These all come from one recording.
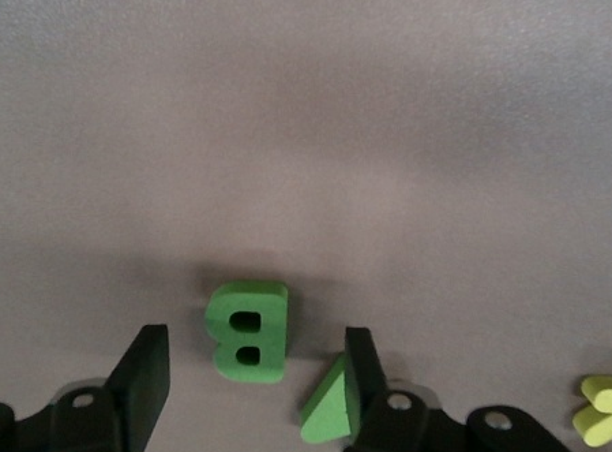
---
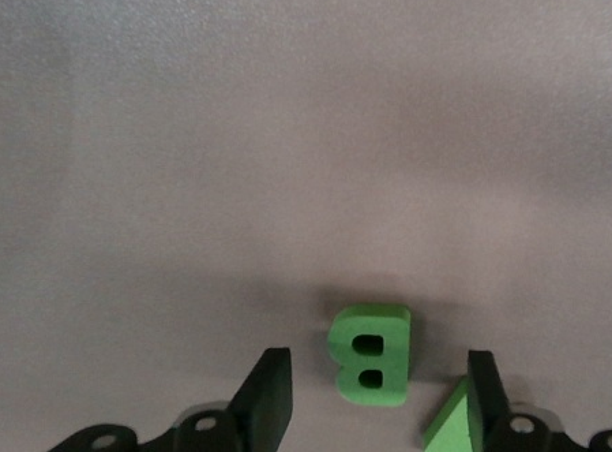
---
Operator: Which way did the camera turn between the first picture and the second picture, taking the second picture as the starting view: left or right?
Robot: Right.
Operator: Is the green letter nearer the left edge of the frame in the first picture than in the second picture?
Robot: Yes.
